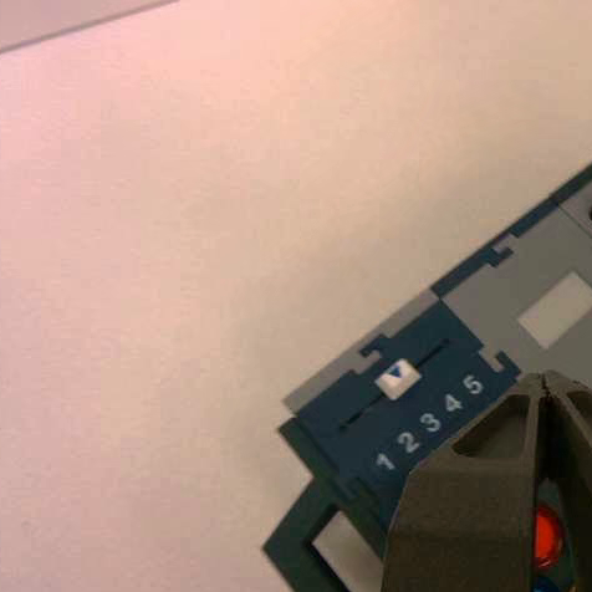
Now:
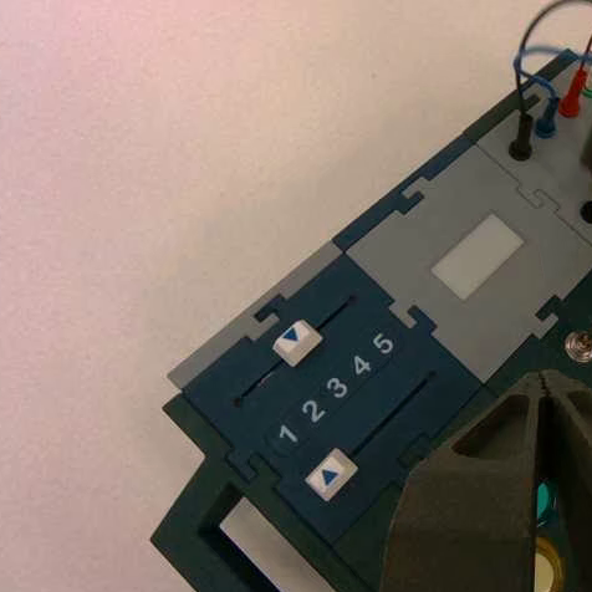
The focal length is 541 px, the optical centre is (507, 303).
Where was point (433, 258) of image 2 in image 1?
[519, 308]
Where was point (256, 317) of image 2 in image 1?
[362, 353]
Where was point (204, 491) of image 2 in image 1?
[311, 508]
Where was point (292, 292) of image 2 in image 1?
[394, 333]
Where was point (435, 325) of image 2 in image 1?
[520, 370]
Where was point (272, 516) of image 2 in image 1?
[369, 536]
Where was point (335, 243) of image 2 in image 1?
[432, 289]
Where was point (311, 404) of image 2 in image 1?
[407, 436]
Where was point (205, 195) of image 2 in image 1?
[306, 237]
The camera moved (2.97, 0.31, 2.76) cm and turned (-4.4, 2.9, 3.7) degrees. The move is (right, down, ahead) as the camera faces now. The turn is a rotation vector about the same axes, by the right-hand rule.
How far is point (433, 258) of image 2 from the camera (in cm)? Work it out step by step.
Match in image 1: (519, 308)
Lens distortion: small
Without the rotation = (519, 308) rotated by (4.4, -2.9, -3.7) degrees = (491, 267)
Disparity in x = 491 - 433 = 58 px
Pixels from centre = 491 - 507 = -16 px
Depth = (focal length · move right - pixels from centre · move ahead) / disparity = (541 · 2.97 - (-16) · 2.76) / 58 = (1606.77 - (-44.16)) / 58 = 1650.93 / 58 = 28.5 cm
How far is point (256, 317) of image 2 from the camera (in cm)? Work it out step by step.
Match in image 1: (362, 353)
Lens distortion: small
Without the rotation = (362, 353) rotated by (4.4, -2.9, -3.7) degrees = (335, 322)
Disparity in x = 335 - 256 = 79 px
Pixels from centre = 335 - 507 = -172 px
Depth = (focal length · move right - pixels from centre · move ahead) / disparity = (541 · 2.97 - (-172) · 2.76) / 79 = (1606.77 - (-474.72)) / 79 = 2081.49 / 79 = 26.3 cm
